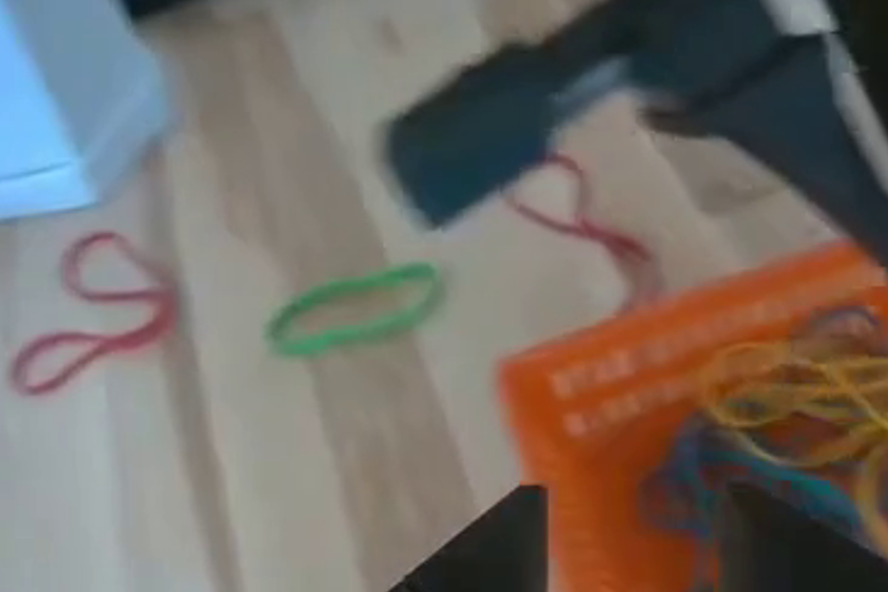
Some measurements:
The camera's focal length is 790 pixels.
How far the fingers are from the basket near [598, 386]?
6 inches, roughly.
